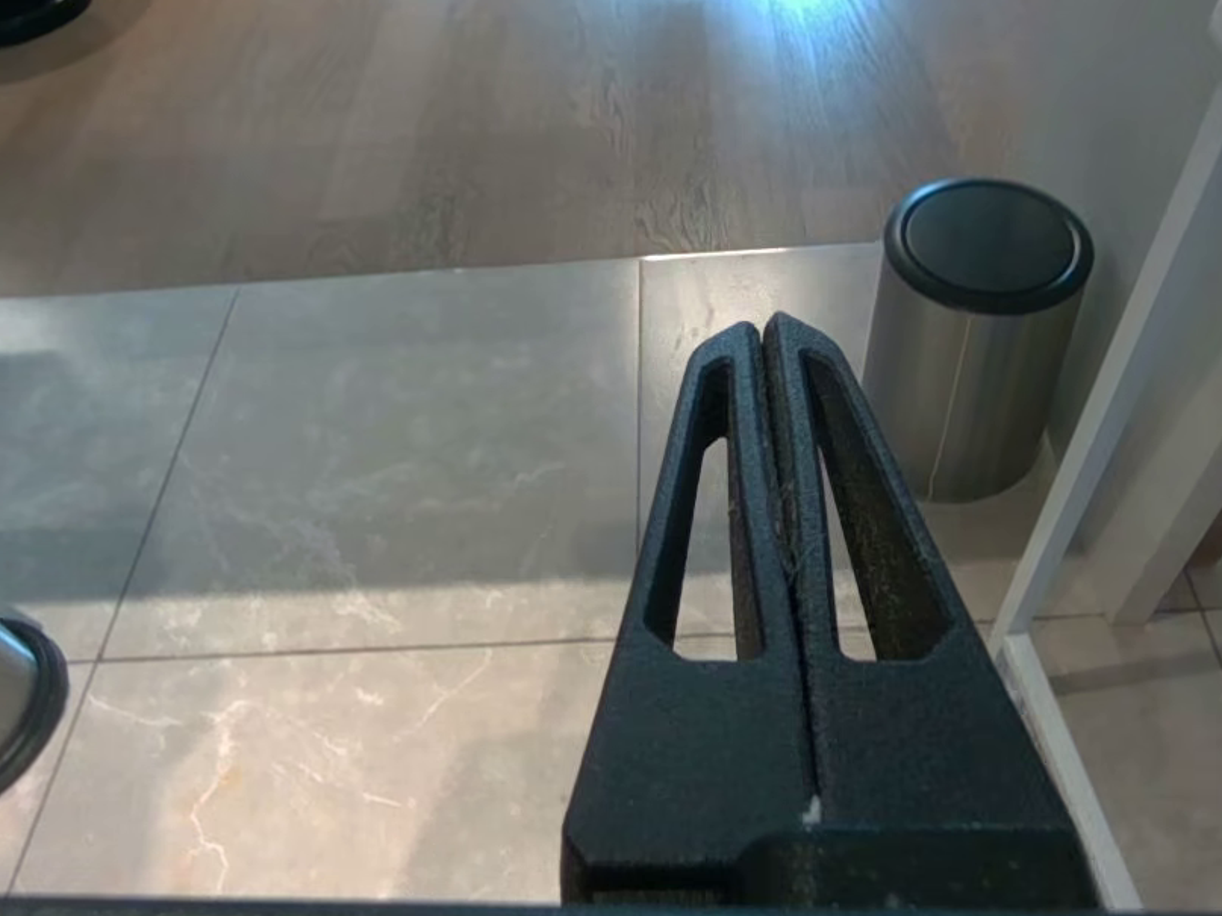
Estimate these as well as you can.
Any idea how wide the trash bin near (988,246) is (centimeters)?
Side to side, the width of the trash bin near (988,246) is about 19.5cm.
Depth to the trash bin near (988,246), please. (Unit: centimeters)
The depth of the trash bin near (988,246) is 95.9cm.
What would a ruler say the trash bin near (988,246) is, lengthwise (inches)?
The estimate for the length of the trash bin near (988,246) is 14.3in.
